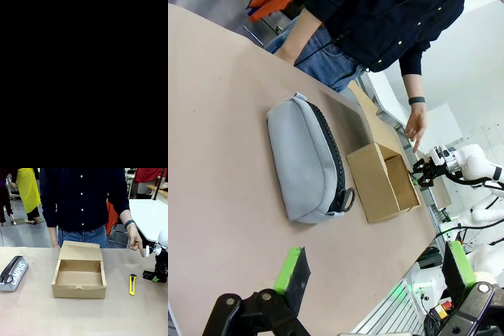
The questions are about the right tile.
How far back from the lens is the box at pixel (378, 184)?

23.6 inches

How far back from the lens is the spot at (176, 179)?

9.9 inches

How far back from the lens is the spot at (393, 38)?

28.2 inches

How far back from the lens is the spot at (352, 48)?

29.3 inches

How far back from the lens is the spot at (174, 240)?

8.7 inches

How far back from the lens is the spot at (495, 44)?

90.4 inches

